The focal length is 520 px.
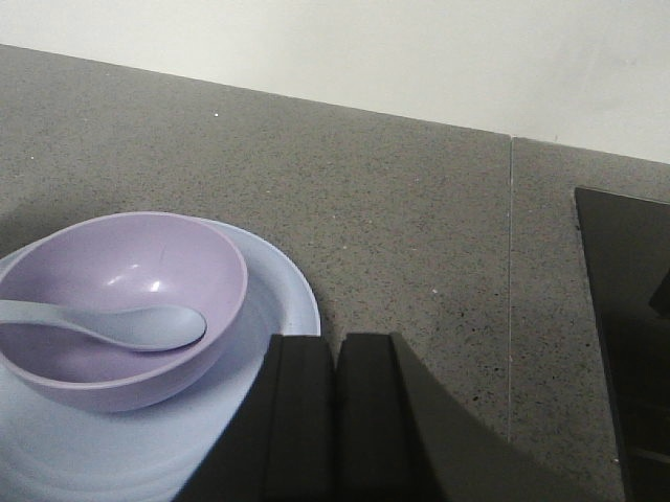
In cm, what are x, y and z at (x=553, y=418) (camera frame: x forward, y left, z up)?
(31.3, -12.9, -11.1)

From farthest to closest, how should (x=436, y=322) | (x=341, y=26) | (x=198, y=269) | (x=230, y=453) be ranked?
(x=341, y=26) → (x=436, y=322) → (x=198, y=269) → (x=230, y=453)

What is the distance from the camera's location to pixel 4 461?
259mm

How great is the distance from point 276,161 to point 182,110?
156mm

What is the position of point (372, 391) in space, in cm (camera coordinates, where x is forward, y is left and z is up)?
(9.3, -0.6, -2.8)

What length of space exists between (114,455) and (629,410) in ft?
0.970

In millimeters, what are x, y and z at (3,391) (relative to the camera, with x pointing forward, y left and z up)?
(289, 184, -88)

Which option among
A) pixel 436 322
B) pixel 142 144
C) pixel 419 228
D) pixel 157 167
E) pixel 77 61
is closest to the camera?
pixel 436 322

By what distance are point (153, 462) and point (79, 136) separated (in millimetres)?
388

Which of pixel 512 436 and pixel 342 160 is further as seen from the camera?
pixel 342 160

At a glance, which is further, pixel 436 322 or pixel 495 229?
pixel 495 229

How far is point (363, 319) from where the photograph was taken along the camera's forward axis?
14.29 inches

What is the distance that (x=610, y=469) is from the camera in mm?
290

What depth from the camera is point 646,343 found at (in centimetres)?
36.0

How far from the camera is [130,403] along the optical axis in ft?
0.823

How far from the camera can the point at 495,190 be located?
20.17 inches

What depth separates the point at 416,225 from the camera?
457 millimetres

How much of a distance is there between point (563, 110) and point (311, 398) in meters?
0.580

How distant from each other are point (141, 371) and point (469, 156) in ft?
1.317

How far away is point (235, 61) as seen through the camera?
650 millimetres

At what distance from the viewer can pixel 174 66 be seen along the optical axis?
678mm

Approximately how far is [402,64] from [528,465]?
577mm

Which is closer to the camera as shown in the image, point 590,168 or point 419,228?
point 419,228
